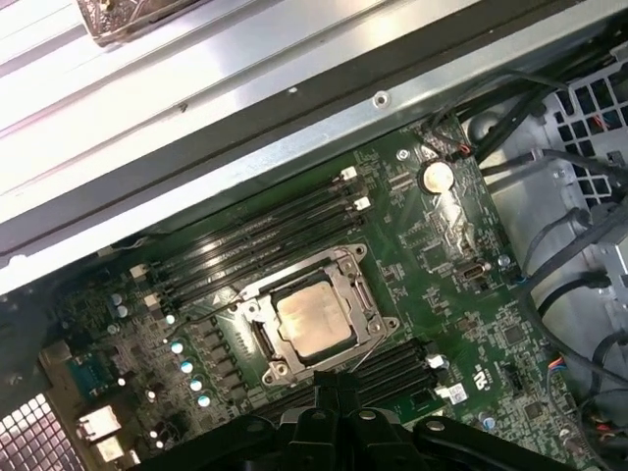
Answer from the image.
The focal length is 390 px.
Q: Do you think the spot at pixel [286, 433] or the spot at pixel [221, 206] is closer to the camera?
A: The spot at pixel [286, 433]
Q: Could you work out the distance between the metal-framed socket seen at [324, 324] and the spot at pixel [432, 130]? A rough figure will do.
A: Approximately 14 centimetres
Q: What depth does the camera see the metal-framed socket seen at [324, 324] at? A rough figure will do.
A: Approximately 26 centimetres
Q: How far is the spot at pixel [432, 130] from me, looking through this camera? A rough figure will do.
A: Approximately 24 centimetres
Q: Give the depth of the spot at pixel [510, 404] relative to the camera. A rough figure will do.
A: Approximately 28 centimetres
